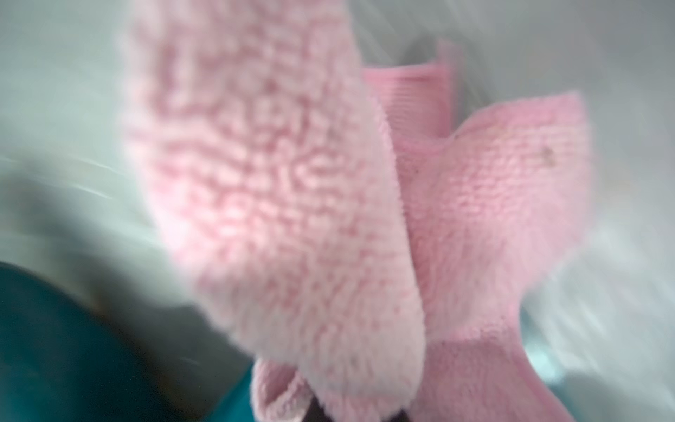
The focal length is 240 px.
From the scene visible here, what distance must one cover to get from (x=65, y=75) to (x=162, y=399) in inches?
7.54

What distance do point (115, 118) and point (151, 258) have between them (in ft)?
0.238

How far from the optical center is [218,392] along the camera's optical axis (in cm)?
15.4

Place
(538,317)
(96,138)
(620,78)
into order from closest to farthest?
(620,78), (538,317), (96,138)

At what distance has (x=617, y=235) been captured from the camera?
9.1 cm

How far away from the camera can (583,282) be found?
0.098 m

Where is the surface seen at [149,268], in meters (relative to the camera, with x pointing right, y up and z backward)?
(-0.117, -0.035, -0.141)

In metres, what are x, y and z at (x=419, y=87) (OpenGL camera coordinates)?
(0.027, 0.041, -0.088)

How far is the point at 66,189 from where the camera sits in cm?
13.8

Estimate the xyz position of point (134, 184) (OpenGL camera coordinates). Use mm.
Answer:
(-116, 11, -128)

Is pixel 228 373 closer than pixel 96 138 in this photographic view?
No

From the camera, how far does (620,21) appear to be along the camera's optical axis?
3.02 inches

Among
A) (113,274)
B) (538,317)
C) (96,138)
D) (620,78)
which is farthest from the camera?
(113,274)

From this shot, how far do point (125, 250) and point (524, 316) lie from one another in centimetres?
21.5

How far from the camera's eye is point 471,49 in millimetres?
86

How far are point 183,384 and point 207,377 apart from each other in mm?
22

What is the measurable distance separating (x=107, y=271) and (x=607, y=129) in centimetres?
25.9

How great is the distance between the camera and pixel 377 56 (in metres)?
0.092

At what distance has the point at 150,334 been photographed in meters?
0.154

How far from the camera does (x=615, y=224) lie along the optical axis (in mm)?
91

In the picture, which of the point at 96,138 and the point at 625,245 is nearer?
the point at 625,245

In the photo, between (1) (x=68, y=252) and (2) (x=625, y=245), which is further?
(1) (x=68, y=252)

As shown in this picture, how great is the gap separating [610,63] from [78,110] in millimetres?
235
